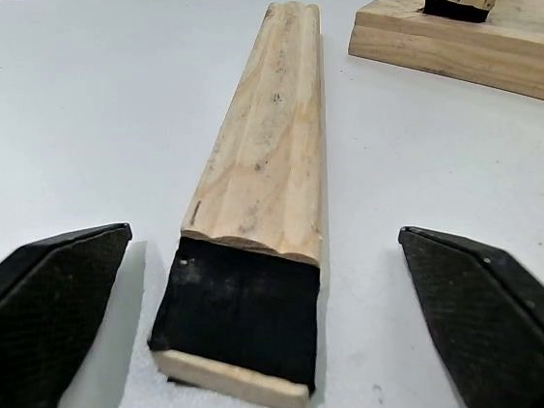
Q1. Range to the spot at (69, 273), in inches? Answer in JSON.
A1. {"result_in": 2.8}

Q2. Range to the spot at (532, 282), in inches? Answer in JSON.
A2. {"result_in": 2.3}

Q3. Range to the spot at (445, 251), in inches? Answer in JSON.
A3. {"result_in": 3.0}

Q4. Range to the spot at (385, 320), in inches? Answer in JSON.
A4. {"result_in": 3.5}

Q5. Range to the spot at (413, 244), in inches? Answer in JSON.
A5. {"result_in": 3.7}

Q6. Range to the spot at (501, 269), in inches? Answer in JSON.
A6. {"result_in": 2.4}

